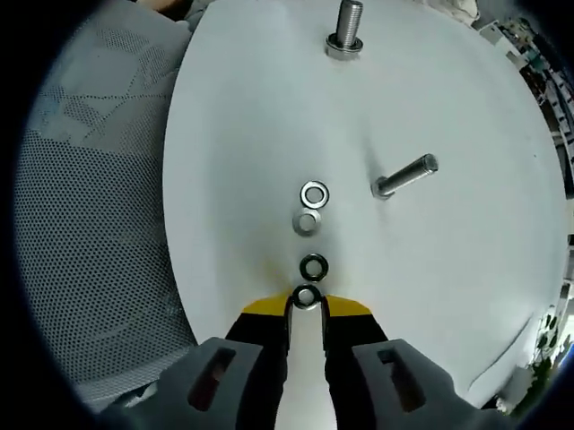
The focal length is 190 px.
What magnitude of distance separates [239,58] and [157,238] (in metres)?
0.20

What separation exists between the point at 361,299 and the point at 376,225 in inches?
2.20

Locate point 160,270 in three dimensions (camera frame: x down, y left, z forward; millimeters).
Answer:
(54, 129, 133)

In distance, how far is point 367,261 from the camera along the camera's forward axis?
0.12 meters

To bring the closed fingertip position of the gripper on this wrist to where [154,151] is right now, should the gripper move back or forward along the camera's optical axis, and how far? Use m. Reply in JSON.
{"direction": "forward", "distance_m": 0.020}

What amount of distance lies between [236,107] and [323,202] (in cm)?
10.9

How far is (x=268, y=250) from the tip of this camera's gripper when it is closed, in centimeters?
4.3

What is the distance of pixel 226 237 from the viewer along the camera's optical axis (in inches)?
5.09

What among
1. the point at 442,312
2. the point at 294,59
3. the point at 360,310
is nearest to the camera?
the point at 360,310

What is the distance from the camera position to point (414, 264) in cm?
12.3

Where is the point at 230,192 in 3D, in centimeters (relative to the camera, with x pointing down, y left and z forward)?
(-1.5, 5.1, 13.2)

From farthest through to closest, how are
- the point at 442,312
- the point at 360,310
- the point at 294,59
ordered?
the point at 294,59, the point at 442,312, the point at 360,310

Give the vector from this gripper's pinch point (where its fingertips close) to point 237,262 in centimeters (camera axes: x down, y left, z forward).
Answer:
(-1.9, 5.6, 0.0)

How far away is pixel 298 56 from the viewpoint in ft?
0.47

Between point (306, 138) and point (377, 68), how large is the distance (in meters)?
0.12

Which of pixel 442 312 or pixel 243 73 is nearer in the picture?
pixel 442 312

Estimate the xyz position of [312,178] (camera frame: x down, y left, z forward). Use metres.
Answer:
(-0.023, -0.009, 0.131)

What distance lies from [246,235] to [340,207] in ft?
0.23

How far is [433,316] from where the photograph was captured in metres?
0.12

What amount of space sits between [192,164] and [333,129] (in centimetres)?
11.7

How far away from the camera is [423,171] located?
0.07 meters

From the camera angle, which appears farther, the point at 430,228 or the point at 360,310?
the point at 430,228

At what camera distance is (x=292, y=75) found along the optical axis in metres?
0.14

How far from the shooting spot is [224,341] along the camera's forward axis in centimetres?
5.6

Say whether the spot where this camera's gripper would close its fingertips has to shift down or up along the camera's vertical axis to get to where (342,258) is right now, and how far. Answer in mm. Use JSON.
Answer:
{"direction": "up", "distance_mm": 23}

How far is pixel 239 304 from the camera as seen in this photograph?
125 millimetres
